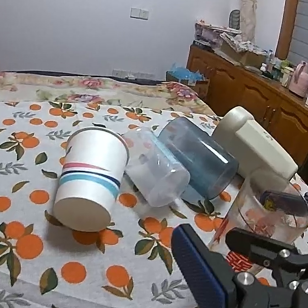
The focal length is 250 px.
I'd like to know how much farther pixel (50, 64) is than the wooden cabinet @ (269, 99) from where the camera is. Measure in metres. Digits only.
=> 0.40
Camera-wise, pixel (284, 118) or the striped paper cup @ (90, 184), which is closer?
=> striped paper cup @ (90, 184)
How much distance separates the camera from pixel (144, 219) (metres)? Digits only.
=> 0.26
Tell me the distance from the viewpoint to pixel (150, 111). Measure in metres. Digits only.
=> 0.50
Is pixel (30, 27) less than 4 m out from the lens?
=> yes
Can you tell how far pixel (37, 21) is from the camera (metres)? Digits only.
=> 1.73
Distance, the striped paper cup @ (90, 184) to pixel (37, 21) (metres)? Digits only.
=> 2.10
